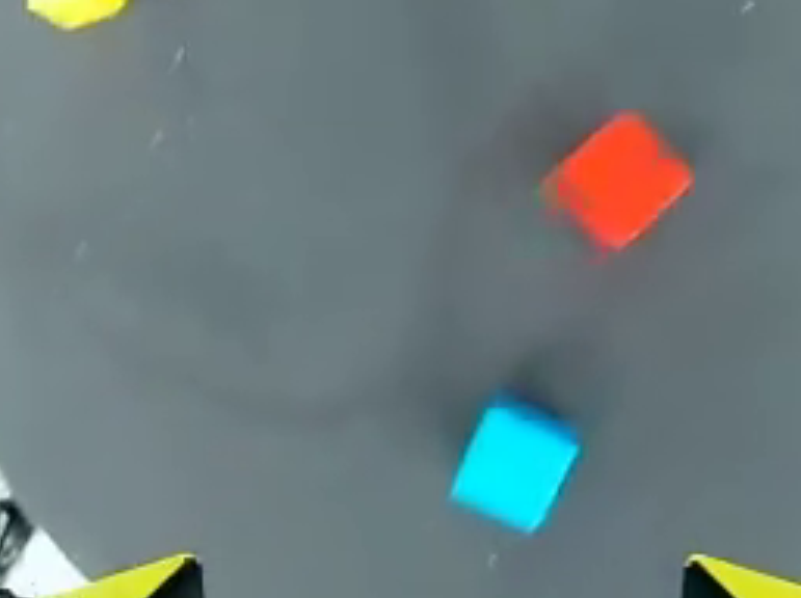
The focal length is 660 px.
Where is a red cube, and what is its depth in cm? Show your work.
Pixel: (621, 179)
Opposite edges: (582, 144), (656, 218)
Apparent size = √((656 - 582)² + (218 - 144)²) = 105 px
True size ≈ 3.1 cm
Depth = focal length × true size / apparent size = 660 × 3.1 / 105 = 19.5 cm
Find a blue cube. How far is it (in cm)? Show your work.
Pixel: (518, 459)
Opposite edges: (491, 515), (541, 414)
Apparent size = √((541 - 491)² + (515 - 414)²) = 113 px
True size ≈ 3.5 cm
Depth = focal length × true size / apparent size = 660 × 3.5 / 113 = 20.4 cm
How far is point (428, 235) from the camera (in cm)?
22.6
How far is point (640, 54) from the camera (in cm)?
21.4
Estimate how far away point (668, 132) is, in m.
0.215
